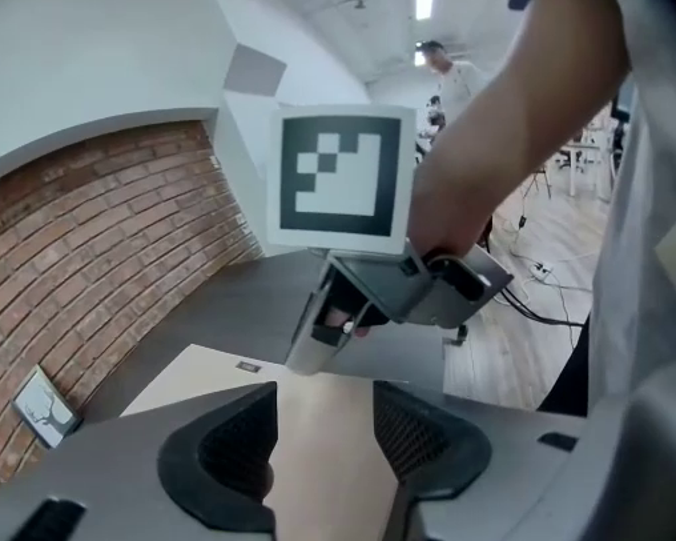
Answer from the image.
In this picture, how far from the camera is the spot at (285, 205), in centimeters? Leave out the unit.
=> 10.2
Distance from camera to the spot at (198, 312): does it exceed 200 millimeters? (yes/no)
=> yes
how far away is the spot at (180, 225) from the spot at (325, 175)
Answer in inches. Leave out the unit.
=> 31.8
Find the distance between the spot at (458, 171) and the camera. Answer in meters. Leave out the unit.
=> 0.115
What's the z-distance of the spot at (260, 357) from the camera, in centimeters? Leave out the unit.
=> 27.3
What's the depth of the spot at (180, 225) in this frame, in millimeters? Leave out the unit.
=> 633
